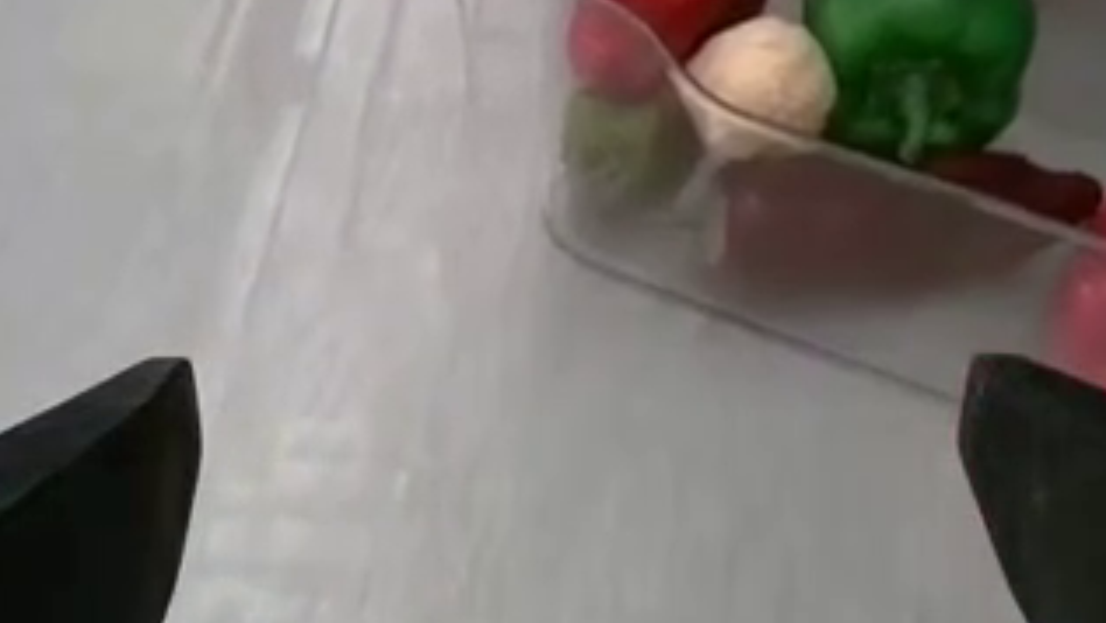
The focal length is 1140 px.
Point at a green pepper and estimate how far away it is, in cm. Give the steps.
Position in the image: (922, 1)
Edges: (831, 58), (1034, 20)
Size in the image = √((1034 - 831)² + (58 - 20)²) = 207 px
True size ≈ 6.2 cm
Distance from the camera = focal length · true size / size in the image = 1140 · 6.2 / 207 = 34.1 cm
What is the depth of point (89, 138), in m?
0.385
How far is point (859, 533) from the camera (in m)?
0.304
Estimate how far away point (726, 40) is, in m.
0.339
